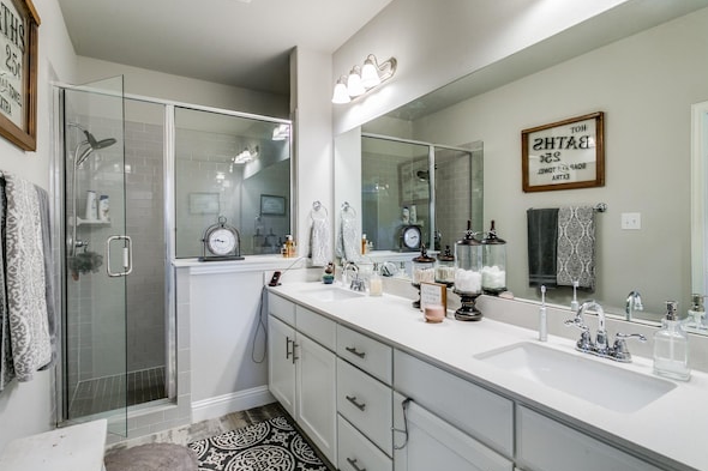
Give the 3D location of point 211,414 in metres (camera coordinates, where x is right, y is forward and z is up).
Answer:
(-0.93, 2.34, -1.17)

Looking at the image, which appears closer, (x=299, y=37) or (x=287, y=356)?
(x=287, y=356)

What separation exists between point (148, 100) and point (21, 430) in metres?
1.89

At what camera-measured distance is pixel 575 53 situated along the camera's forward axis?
1291 millimetres

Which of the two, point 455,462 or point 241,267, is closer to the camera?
point 455,462

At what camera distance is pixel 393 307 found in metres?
1.85

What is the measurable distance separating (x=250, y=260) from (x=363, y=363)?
135 cm

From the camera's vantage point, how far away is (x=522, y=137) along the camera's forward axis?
1489 mm

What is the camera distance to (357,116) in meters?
2.51

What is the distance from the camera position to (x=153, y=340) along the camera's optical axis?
3.08 metres

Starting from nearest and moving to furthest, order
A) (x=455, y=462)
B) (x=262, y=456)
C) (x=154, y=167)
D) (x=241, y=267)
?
(x=455, y=462) → (x=262, y=456) → (x=241, y=267) → (x=154, y=167)

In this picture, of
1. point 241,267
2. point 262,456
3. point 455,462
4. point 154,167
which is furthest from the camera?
point 154,167

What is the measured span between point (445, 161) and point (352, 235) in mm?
1009

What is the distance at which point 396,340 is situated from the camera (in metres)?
1.26

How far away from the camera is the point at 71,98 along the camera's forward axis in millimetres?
2052

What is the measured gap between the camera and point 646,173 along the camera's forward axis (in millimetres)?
1119

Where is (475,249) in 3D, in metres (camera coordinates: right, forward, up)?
(0.57, 1.63, -0.07)

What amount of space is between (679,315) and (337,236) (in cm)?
204

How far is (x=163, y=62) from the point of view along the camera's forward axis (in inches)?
117

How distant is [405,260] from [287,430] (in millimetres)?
1265

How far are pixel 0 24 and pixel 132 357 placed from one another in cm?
259

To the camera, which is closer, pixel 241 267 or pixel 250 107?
pixel 241 267

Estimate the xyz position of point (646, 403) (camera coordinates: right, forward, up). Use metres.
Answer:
(0.79, 0.94, -0.45)
